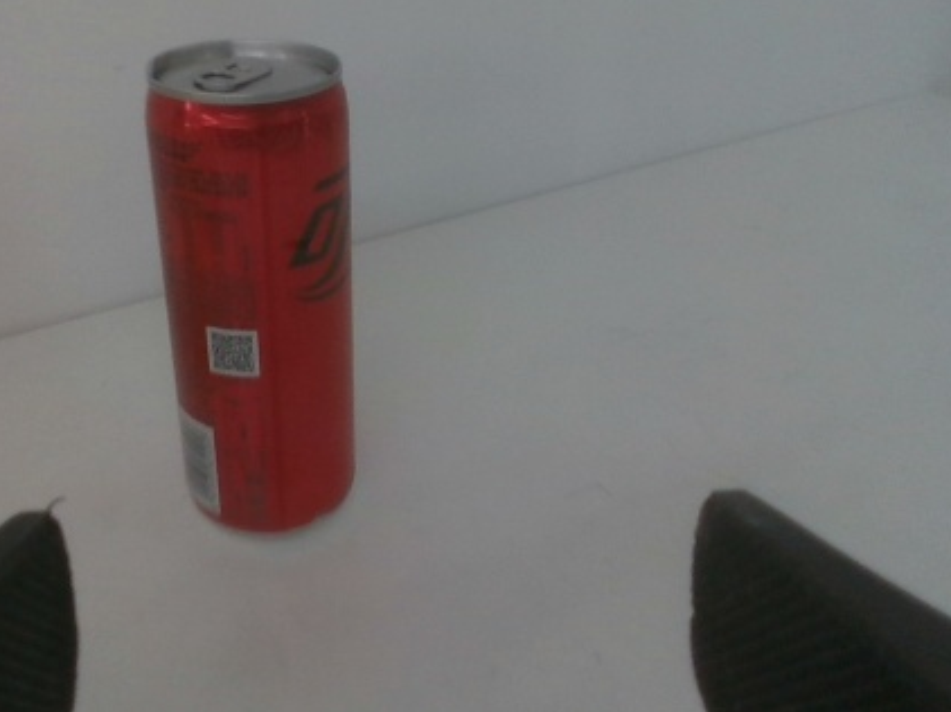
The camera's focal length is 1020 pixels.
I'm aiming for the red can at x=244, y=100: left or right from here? Left
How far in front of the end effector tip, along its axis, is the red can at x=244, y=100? 153 mm
